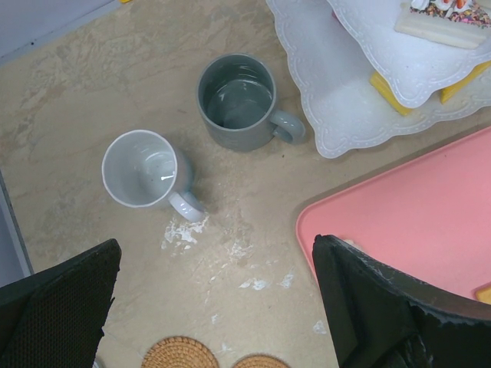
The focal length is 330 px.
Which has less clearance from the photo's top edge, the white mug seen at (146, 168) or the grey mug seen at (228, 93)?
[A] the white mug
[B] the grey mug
B
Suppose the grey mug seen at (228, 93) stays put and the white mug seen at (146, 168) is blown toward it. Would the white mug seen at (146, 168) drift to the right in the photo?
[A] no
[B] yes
B
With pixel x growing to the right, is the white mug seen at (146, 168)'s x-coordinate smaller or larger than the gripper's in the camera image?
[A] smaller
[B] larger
A
